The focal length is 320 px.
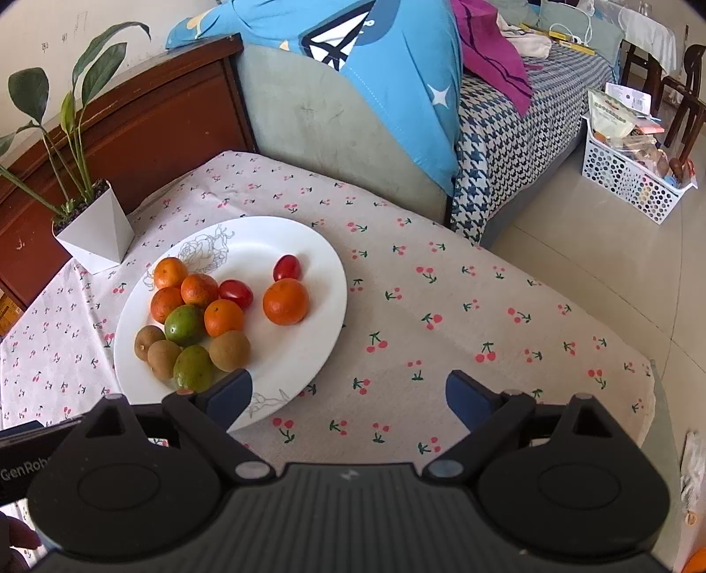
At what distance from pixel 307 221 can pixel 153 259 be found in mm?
179

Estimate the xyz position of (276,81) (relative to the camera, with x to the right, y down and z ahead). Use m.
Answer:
(-0.091, -0.277, 0.350)

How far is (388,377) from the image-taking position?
0.207m

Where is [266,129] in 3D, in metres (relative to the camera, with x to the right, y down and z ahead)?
(-0.124, -0.253, 0.442)

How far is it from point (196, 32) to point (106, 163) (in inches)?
11.44

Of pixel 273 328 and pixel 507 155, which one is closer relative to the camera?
pixel 273 328

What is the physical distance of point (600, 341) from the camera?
0.640 ft

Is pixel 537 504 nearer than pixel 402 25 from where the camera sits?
Yes

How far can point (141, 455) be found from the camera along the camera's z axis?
0.172 ft

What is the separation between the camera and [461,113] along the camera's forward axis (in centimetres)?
31.9

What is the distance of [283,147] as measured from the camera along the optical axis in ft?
1.458

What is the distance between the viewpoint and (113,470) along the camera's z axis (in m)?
0.046

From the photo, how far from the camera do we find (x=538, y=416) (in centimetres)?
7.4

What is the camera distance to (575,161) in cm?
88.8

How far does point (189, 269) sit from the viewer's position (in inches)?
11.06

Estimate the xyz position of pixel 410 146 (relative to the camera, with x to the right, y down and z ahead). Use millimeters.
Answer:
(60, -145, 289)

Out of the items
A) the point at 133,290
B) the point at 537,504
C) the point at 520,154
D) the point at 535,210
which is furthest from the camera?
the point at 535,210

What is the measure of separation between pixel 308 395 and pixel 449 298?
0.122m

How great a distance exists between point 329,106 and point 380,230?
0.167m

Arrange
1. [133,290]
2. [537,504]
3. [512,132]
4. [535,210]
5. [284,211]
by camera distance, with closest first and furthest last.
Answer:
[537,504]
[133,290]
[284,211]
[512,132]
[535,210]

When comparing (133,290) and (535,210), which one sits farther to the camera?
(535,210)

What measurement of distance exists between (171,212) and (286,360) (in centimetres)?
29.1

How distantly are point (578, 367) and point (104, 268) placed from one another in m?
0.489
